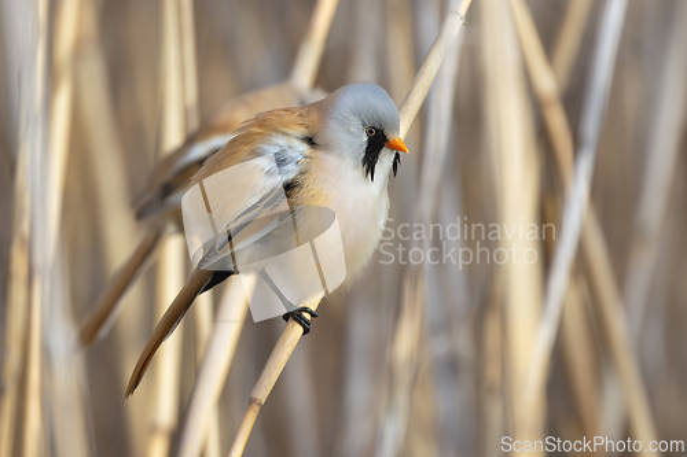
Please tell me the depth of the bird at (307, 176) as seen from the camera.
0.258 m
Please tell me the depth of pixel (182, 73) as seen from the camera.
0.348 m
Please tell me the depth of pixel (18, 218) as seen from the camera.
0.288 m
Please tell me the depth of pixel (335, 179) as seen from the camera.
0.255 m
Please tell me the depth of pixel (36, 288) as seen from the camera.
0.290 m
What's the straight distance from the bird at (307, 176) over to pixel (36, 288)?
0.109 m
